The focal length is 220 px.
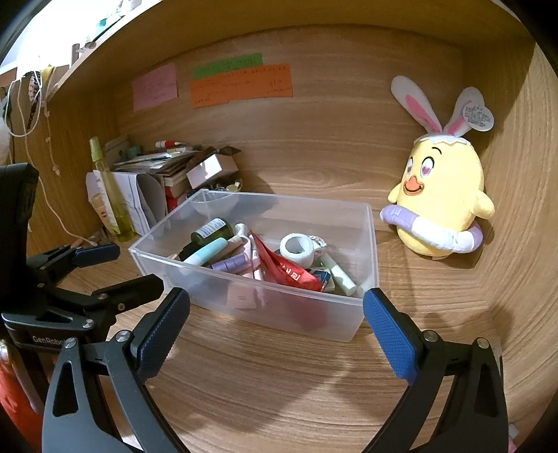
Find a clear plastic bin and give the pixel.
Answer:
(366,264)

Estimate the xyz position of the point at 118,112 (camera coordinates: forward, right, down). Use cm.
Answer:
(39.9, -42.0, -32.0)

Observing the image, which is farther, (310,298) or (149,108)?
(149,108)

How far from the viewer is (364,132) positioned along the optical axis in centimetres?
31.9

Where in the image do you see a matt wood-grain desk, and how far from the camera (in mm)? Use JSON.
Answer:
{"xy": [279, 383], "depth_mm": 158}

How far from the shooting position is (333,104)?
30.8 centimetres

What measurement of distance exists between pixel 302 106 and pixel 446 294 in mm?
366

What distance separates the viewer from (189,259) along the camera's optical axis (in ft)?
0.828

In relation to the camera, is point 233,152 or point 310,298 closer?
point 310,298

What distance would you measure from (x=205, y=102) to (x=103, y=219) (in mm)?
327

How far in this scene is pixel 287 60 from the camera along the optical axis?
0.281m

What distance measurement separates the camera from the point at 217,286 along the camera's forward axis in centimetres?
19.0

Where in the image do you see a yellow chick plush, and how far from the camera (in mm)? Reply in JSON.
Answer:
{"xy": [443, 202], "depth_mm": 201}

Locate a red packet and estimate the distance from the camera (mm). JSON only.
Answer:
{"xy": [296, 275], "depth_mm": 200}

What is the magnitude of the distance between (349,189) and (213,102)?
0.314m

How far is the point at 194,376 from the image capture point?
0.537 ft

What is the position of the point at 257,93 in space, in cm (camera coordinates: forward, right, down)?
(32.8, -3.0, -24.7)

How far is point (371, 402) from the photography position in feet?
0.423

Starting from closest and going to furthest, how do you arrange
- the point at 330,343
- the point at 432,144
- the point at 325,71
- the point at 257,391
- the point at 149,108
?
the point at 257,391 → the point at 330,343 → the point at 432,144 → the point at 325,71 → the point at 149,108

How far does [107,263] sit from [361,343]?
42.3 cm

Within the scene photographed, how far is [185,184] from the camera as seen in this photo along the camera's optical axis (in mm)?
385
